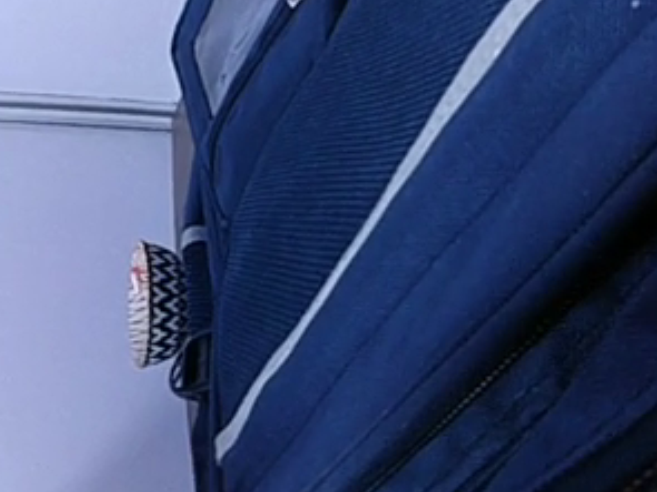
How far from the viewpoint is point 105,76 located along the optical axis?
0.801m

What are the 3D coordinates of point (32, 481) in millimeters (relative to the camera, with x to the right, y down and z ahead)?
(-305, 236, 705)

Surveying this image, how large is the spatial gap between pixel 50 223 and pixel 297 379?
0.702 m

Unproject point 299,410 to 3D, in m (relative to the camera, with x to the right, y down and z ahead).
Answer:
(-0.007, 0.040, 0.182)

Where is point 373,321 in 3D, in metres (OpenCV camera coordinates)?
(0.009, 0.016, 0.158)

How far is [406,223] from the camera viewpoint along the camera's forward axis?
154 mm

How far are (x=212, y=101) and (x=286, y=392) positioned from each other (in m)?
0.168

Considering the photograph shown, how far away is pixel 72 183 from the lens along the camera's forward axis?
840 millimetres

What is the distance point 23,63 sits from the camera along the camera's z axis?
75.8cm

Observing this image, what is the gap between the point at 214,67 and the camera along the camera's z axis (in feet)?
1.056

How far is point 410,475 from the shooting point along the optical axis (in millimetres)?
148

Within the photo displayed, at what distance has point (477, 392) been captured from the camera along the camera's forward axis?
5.29 inches

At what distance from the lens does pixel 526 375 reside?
0.426ft

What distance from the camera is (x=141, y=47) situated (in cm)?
75.7

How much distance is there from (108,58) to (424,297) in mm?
707

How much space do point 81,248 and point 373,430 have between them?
72.6 centimetres
